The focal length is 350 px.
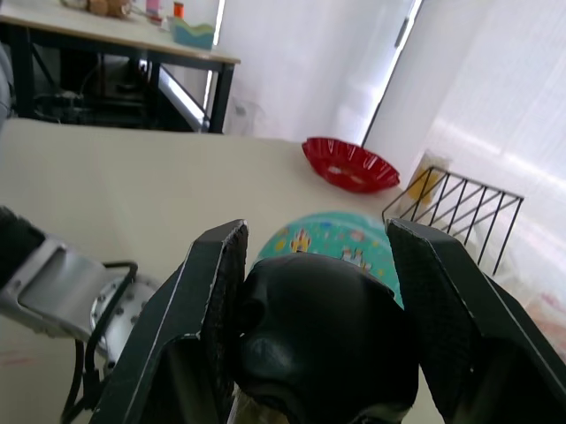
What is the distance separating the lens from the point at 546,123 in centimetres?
68.1

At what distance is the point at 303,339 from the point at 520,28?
911mm

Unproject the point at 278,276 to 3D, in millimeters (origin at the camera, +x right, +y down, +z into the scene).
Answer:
(-1, 15, 77)

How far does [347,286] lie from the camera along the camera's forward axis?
0.077 metres

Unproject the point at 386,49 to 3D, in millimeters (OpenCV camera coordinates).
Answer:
(307, -473, 1016)

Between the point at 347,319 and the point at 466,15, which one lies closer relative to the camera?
the point at 347,319

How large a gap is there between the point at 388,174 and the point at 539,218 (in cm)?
31.9

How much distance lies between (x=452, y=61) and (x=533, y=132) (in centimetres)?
27.0

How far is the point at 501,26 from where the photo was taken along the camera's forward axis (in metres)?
0.746

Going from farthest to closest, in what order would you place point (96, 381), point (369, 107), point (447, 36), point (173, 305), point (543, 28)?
point (369, 107)
point (447, 36)
point (543, 28)
point (96, 381)
point (173, 305)

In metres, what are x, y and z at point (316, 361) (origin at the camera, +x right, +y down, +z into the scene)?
(0.006, 0.029, 0.065)

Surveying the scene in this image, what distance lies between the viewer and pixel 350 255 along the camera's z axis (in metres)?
0.276

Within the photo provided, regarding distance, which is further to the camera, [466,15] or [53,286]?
[466,15]

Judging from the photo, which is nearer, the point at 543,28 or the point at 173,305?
the point at 173,305

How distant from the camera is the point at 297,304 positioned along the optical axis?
0.072 m

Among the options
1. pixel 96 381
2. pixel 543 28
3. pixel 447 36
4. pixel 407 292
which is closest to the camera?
pixel 407 292

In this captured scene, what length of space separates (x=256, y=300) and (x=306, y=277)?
0.039 ft

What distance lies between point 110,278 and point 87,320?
0.113 feet

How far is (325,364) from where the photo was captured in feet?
0.213

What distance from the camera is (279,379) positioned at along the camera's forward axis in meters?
0.064

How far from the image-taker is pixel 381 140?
1.027 m

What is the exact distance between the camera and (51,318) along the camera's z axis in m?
0.244
